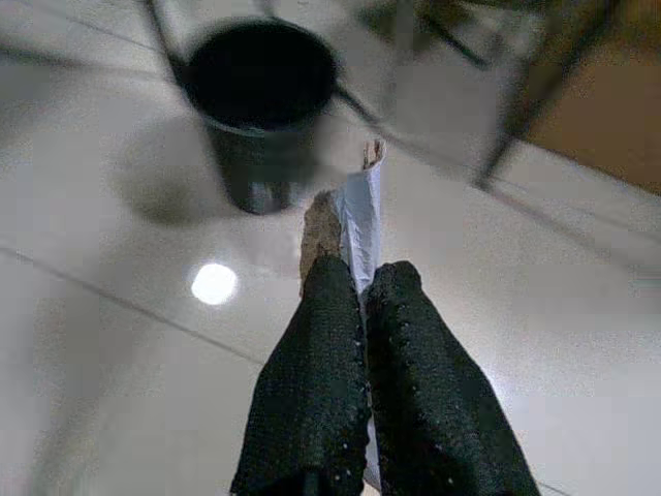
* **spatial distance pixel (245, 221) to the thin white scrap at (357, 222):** 70 cm
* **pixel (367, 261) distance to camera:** 9 cm
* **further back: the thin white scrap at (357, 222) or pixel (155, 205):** Pixel (155, 205)
